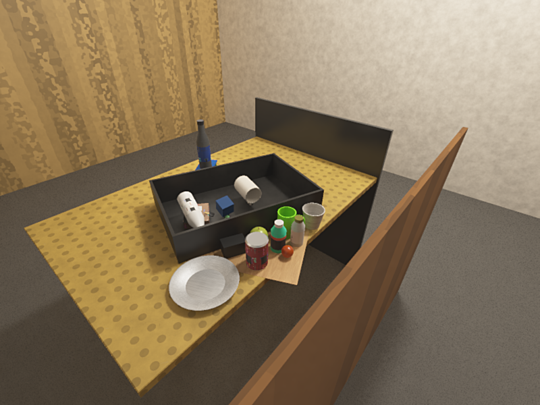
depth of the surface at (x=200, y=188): 128.1 cm
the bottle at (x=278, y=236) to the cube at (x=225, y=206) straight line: 26.9 cm
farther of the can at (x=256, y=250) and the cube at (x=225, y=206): The cube
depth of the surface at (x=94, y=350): 137.0 cm
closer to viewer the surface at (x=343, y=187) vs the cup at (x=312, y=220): The cup at (x=312, y=220)
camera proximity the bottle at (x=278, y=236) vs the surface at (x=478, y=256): The bottle at (x=278, y=236)
